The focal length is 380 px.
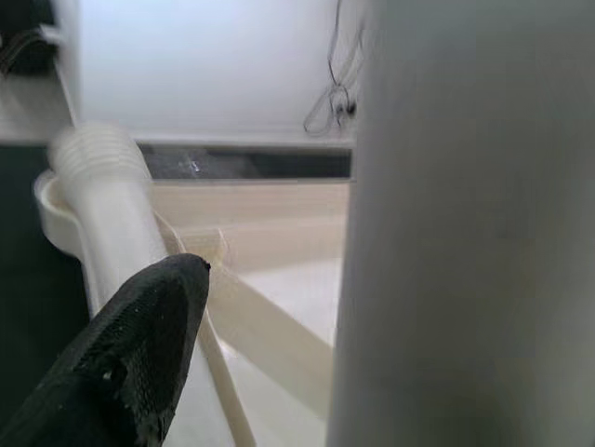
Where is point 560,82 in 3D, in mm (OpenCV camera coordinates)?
(54, -28, 76)

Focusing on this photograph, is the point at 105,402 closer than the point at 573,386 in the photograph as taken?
Yes

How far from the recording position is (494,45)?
6.4 centimetres

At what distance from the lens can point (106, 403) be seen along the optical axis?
6.1 cm

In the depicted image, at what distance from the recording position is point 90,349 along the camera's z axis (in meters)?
0.06

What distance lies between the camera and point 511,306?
0.07 meters

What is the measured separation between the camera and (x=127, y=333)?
0.07 meters

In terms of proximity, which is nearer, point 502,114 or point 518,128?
point 518,128

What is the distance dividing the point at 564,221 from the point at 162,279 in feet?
0.26

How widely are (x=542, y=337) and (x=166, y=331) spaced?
0.244ft

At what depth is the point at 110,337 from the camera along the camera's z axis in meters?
0.06

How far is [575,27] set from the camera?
63 mm

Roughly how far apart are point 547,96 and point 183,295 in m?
0.09

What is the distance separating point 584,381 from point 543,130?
5.7 cm

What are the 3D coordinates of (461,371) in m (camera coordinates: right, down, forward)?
(0.034, 0.031, 0.077)

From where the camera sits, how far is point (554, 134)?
0.06 m

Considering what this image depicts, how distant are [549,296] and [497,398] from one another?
0.083ft

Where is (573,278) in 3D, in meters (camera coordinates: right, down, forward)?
(0.051, 0.011, 0.069)

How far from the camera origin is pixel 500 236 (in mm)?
68
